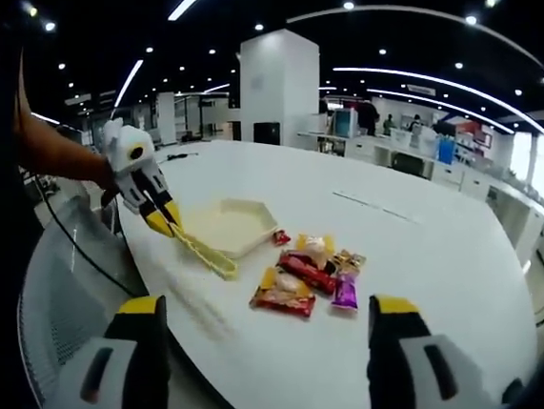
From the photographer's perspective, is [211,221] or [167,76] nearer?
[211,221]

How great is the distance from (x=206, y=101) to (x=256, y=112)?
11.252 ft

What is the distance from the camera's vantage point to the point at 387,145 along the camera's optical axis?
207.2 centimetres

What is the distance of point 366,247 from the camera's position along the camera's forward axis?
37.1cm

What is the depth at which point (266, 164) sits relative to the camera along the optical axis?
96.6cm

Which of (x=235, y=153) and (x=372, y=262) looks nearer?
(x=372, y=262)

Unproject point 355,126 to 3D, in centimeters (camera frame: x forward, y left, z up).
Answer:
(238.2, -112.7, 105.4)

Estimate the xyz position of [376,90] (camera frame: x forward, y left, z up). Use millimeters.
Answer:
(5155, -3461, 3784)

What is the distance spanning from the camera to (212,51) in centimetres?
318.2

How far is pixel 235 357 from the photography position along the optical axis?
0.586 feet

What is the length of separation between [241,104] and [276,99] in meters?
0.83

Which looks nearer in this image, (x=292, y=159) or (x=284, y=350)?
(x=284, y=350)

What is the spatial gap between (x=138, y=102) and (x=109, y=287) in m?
7.07

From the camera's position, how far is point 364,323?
215 mm

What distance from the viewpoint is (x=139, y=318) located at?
0.07 meters

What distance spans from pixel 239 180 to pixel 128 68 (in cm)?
495.3

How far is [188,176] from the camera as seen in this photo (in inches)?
31.30
